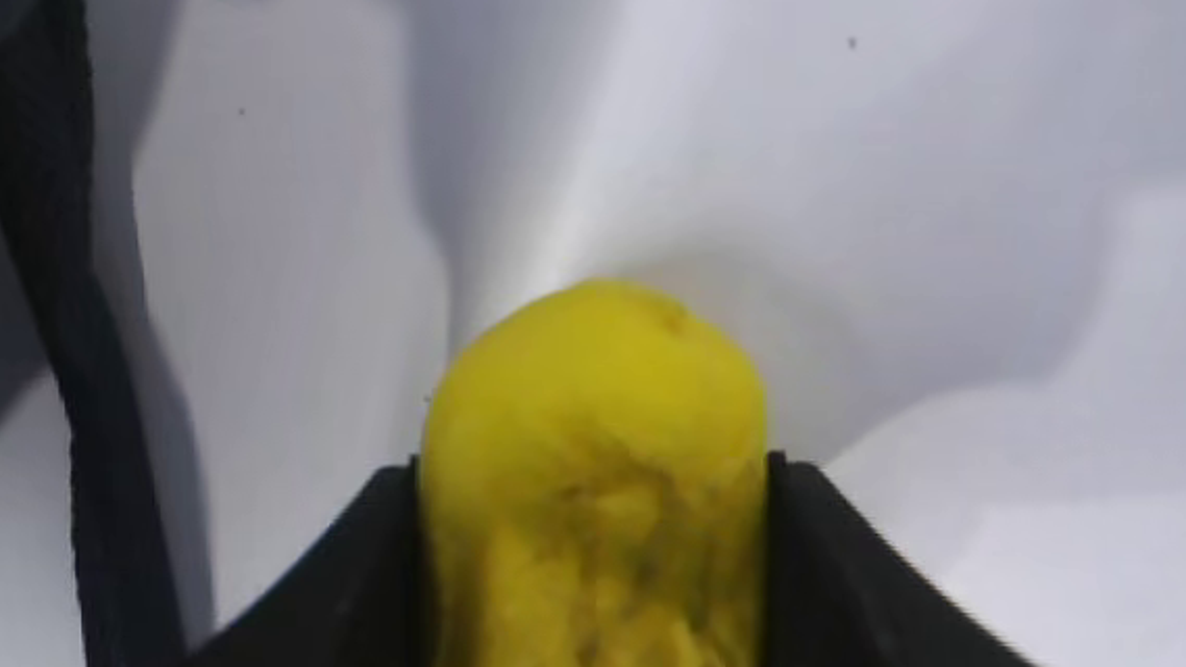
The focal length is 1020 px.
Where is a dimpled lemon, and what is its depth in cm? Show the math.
Position in the image: (593, 455)
Endpoints: (430, 569), (761, 569)
Size in the image = 761 - 430 = 331 px
Actual size ≈ 3.6 cm
Distance from the camera = focal length · actual size / size in the image = 1020 · 3.6 / 331 = 11.1 cm
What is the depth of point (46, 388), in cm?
16.7
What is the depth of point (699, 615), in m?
0.106
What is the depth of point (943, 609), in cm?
8.6
